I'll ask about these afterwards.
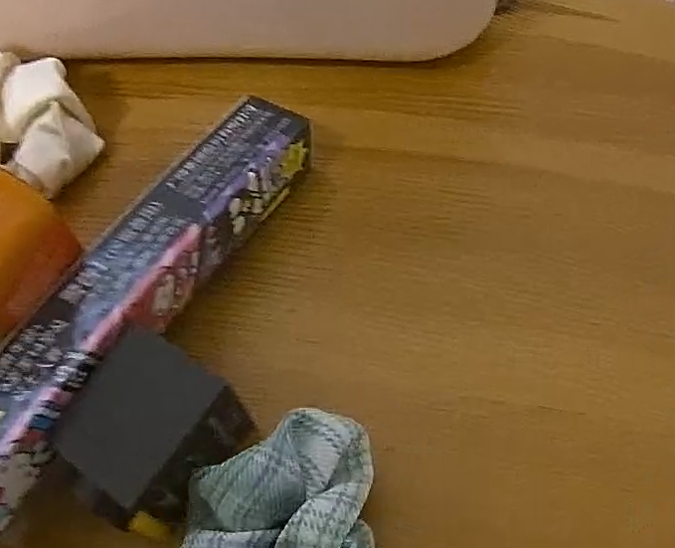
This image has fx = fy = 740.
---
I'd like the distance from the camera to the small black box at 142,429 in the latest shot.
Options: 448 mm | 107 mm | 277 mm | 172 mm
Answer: 172 mm
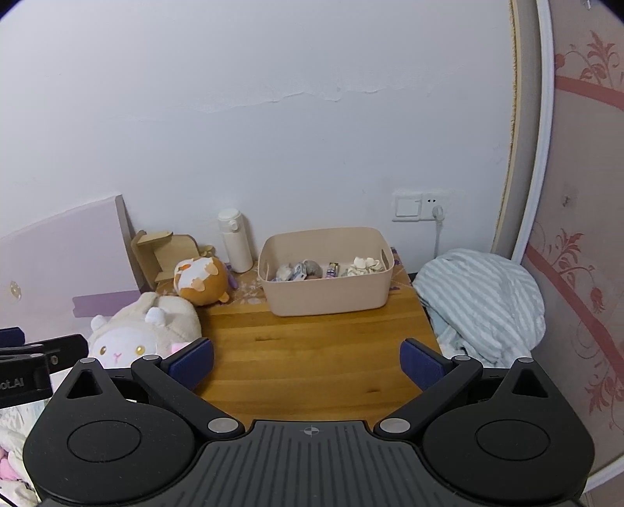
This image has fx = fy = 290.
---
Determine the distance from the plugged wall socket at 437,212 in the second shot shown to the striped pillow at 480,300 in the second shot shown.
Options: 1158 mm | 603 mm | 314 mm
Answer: 314 mm
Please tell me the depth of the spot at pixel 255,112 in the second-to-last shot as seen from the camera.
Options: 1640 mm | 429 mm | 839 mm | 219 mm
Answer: 219 mm
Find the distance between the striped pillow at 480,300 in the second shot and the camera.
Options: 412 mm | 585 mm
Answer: 585 mm
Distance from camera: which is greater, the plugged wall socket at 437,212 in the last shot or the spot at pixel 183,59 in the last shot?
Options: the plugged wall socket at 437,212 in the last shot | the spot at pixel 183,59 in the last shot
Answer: the plugged wall socket at 437,212 in the last shot
